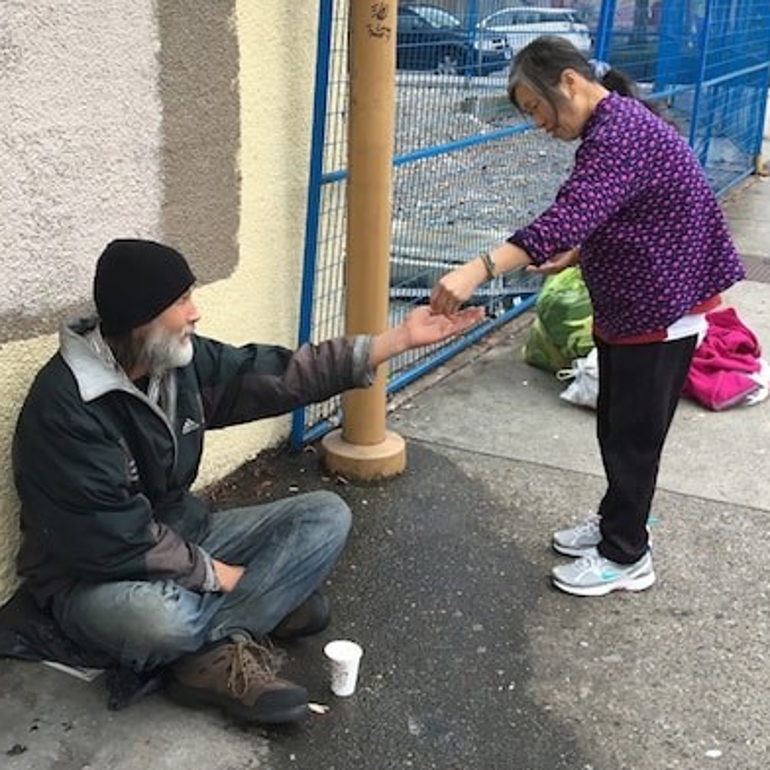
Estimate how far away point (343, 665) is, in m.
2.73
